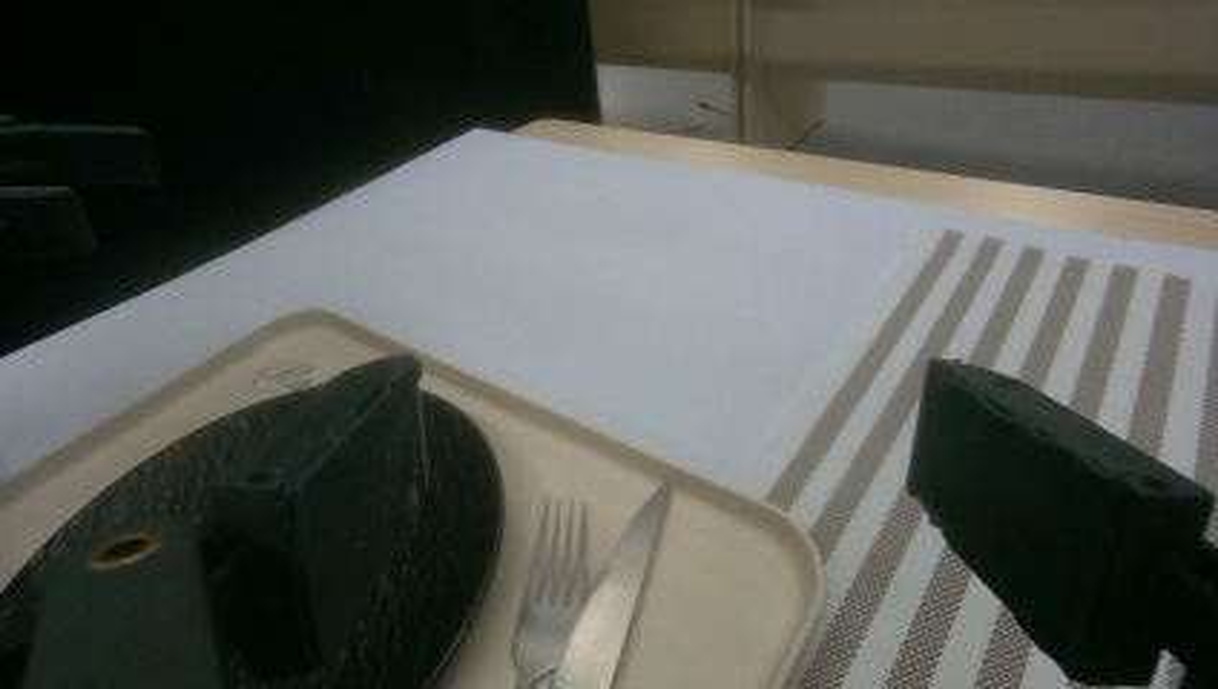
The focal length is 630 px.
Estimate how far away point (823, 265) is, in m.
0.401
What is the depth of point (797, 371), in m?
0.327
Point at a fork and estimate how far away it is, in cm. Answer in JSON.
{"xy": [552, 604], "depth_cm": 23.8}
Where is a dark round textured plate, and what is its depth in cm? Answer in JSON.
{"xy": [409, 635], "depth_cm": 22.0}
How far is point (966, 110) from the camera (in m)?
2.216
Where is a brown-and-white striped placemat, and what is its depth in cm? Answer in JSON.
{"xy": [1098, 328], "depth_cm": 32.1}
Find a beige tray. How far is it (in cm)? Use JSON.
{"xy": [728, 607], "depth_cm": 22.8}
